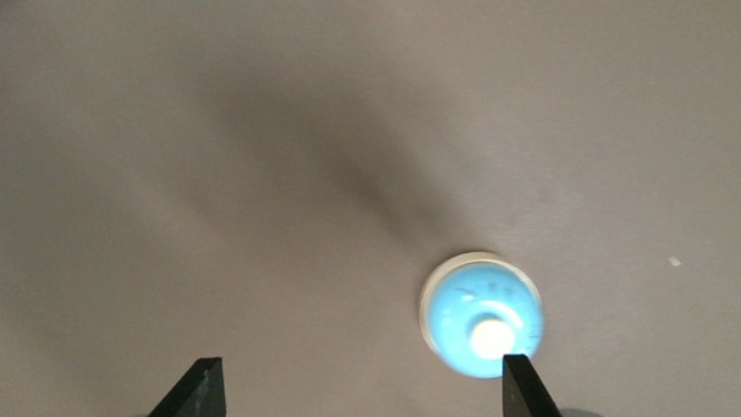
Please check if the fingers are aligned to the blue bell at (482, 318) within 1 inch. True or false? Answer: false
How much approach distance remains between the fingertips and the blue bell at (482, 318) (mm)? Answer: ~61 millimeters
